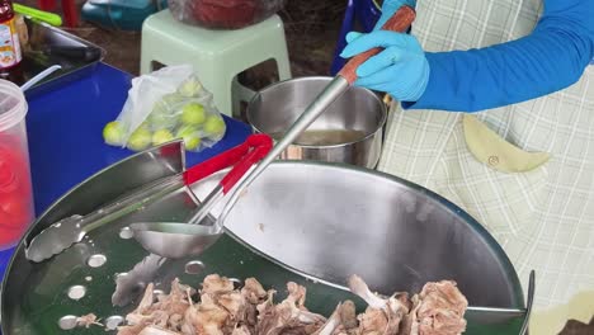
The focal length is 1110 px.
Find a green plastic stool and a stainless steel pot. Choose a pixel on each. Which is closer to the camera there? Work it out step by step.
Green plastic stool: at (215, 53), depth ~ 238.9 cm
Stainless steel pot: at (330, 130), depth ~ 201.1 cm
Depths: 201.1 < 238.9
Closer: stainless steel pot
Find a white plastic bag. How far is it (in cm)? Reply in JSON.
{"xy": [166, 112], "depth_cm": 179.4}
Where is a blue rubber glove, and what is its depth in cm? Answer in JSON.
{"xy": [390, 64], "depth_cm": 143.2}
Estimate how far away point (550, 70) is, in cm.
149.0
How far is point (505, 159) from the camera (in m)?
1.720
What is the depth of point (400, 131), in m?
1.832
